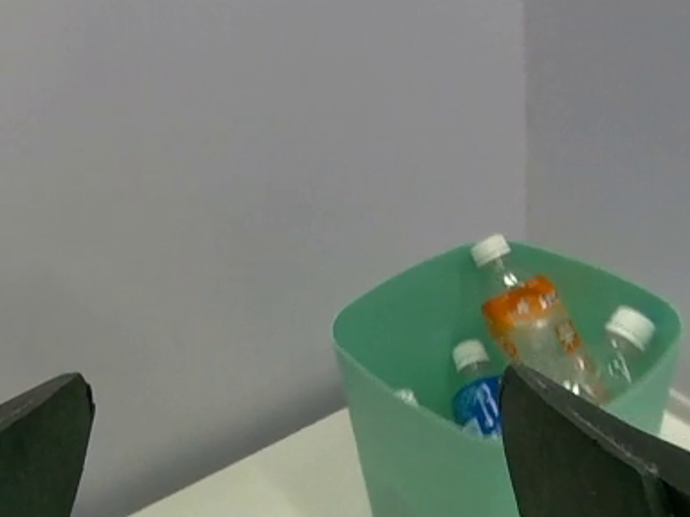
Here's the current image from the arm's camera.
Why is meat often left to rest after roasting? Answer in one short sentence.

Resting helps the meat keep its juices when it is cut.

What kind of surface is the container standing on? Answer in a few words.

A plain white surface

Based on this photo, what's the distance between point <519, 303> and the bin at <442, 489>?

18.2 cm

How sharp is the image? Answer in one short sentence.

The image is a little soft and lacks fine detail.

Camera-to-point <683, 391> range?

77.9 cm

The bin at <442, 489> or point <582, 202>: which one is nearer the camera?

The bin at <442, 489>

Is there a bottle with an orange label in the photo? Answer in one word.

Yes

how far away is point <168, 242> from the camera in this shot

67.4 cm

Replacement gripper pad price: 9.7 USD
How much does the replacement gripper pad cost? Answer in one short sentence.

The replacement gripper pad costs 9.7 USD.

